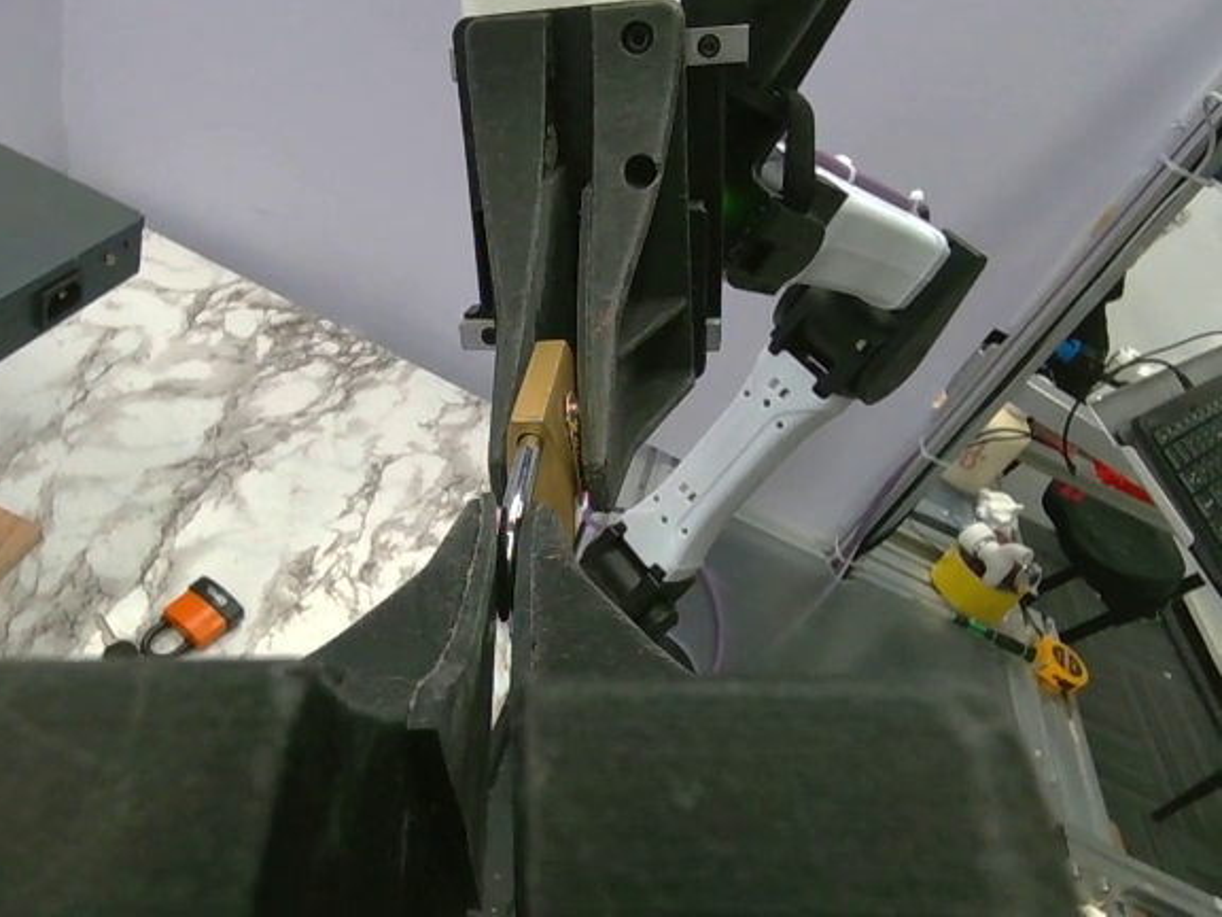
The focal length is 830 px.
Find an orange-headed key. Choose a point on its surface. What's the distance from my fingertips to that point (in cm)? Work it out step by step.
Where the fingertips would meet: pixel (513, 522), depth: about 14.9 cm
Orange-headed key: pixel (206, 610), depth: about 63.4 cm
Ahead = object depth - fingertip depth = 63.4 - 14.9 = 48.5 cm
Right of the fingertips: about -25.6 cm
Down from the fingertips: about 12.9 cm
Straight-line distance = sqrt(ahead^2 + right^2 + down^2) = sqrt(48.5^2 + (-25.6)^2 + 12.9^2) = 56.3 cm
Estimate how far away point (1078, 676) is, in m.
0.946
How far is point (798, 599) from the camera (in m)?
0.908
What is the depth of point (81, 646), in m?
0.603
